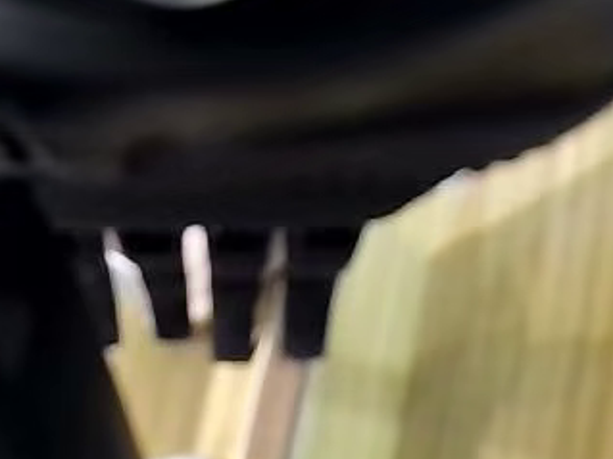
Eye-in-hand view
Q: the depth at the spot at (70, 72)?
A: 5.0 centimetres
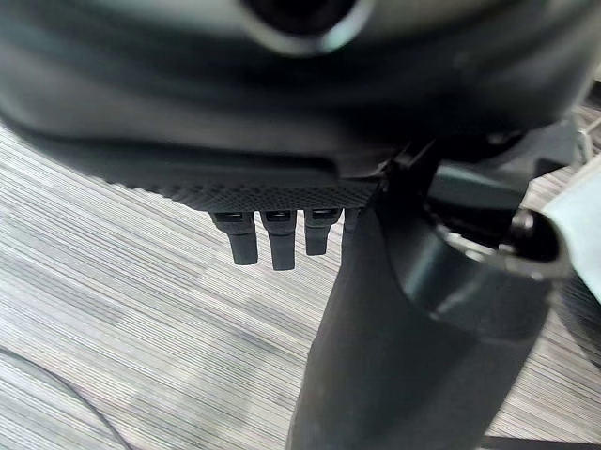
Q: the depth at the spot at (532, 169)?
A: 6.3 centimetres
